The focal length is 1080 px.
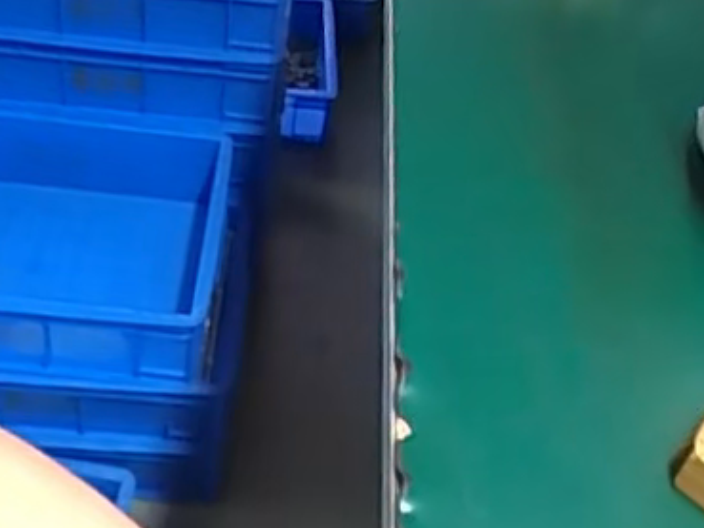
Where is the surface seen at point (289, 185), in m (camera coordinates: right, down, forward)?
(-0.101, -0.126, 1.714)

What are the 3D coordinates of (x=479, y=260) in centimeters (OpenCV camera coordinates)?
(6.5, -0.3, 56.2)

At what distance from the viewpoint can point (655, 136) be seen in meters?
0.67

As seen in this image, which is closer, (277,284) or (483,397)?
(483,397)

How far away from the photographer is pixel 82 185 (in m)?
1.29

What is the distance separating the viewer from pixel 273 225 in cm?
159.0

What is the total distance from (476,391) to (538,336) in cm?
5.6

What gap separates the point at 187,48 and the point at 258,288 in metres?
0.44

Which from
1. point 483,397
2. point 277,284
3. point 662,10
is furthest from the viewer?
point 277,284

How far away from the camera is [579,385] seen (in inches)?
19.46

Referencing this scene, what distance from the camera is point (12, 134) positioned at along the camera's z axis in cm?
125.9

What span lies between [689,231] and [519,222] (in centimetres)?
9.3

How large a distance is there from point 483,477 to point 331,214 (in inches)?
45.78

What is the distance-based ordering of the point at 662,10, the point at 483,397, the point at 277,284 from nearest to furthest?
the point at 483,397
the point at 662,10
the point at 277,284

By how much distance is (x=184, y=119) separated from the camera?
4.112 feet

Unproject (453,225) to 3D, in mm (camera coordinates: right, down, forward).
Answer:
(53, -21, 579)

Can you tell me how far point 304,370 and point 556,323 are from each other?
89.1 centimetres

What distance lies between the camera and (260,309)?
151.2cm

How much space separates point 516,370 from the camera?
1.636ft

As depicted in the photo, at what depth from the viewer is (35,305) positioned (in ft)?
3.44

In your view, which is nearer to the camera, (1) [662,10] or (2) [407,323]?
(2) [407,323]

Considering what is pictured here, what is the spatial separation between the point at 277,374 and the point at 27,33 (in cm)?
53.0

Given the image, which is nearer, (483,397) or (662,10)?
(483,397)
